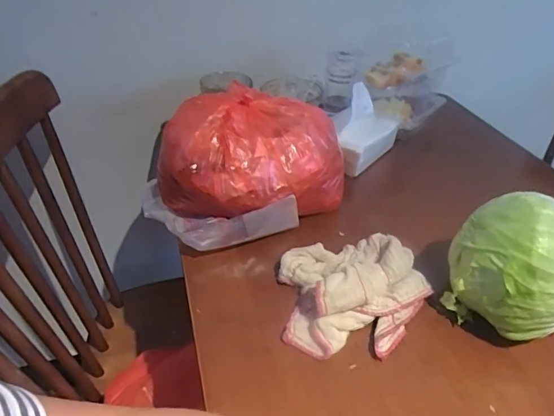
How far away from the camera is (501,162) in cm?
75.1

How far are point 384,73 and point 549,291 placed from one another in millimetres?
441

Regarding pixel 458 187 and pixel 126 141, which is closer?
pixel 458 187

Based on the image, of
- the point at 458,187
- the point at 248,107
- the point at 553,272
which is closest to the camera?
the point at 553,272

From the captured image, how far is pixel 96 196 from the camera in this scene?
107.4cm

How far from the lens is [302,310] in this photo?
45.5 cm

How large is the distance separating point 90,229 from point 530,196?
0.708m

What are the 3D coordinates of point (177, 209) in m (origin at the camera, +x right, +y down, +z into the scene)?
(-0.133, 0.002, 0.582)

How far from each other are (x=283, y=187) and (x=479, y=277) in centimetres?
22.7

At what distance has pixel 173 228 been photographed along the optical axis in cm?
54.2

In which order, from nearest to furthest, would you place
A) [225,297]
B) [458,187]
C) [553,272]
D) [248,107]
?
[553,272]
[225,297]
[248,107]
[458,187]

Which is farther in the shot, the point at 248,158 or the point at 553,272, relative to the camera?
the point at 248,158

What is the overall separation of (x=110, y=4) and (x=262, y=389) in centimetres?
53.0

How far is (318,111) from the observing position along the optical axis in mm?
558

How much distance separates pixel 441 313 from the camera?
0.463 metres

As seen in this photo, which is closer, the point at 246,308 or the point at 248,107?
the point at 246,308

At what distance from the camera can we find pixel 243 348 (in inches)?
16.54

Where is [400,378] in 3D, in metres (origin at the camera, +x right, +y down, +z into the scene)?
(0.114, 0.157, 0.400)

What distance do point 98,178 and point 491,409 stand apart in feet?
3.048

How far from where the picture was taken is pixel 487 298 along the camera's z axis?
41.1cm

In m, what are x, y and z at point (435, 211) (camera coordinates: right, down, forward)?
(0.259, 0.005, 0.711)

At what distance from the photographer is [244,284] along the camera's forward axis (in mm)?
505

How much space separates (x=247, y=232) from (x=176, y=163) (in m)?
0.120
